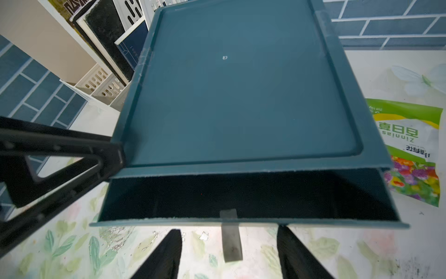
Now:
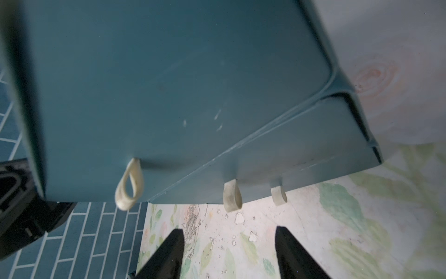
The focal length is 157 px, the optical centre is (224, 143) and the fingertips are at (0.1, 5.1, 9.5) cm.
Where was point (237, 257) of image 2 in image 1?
[183, 252]
